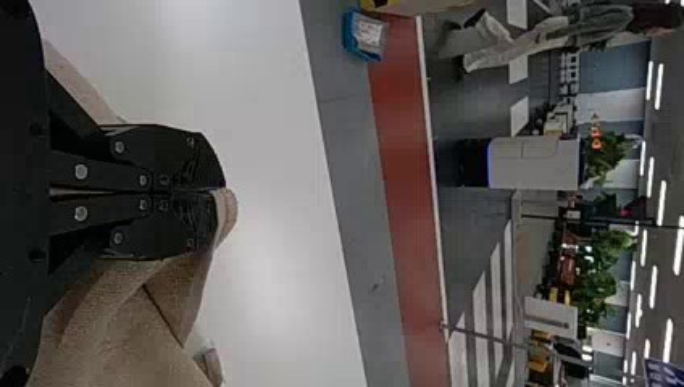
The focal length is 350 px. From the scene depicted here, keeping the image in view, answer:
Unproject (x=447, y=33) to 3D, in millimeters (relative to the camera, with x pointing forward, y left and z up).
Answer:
(3385, -1027, 1551)

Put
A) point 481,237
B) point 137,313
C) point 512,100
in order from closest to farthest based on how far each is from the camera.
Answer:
point 137,313
point 481,237
point 512,100

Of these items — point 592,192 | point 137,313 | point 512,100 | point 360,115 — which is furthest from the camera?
point 592,192

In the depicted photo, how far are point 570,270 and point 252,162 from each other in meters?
10.932

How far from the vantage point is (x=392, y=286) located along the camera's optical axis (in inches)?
100.64

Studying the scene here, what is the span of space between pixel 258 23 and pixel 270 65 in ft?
0.174

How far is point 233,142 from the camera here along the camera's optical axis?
42.9 cm

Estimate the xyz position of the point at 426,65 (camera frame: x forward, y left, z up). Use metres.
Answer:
(2.965, -0.719, 1.080)

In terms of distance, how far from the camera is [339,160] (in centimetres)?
196.4

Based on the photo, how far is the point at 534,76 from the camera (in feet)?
26.074

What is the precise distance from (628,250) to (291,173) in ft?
38.921

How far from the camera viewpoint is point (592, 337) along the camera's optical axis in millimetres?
8709

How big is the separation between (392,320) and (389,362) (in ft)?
0.987

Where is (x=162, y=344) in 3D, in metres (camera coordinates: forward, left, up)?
(0.326, 0.169, -0.143)

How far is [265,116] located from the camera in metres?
0.469

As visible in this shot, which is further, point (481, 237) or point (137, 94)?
point (481, 237)

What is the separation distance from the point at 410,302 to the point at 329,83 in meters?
1.857

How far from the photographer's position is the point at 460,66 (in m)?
3.719

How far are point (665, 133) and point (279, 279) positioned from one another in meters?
11.523

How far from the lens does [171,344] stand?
0.332 meters

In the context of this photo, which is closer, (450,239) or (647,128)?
(450,239)

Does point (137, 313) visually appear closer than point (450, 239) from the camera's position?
Yes

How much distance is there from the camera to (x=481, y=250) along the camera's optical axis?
462.0 cm
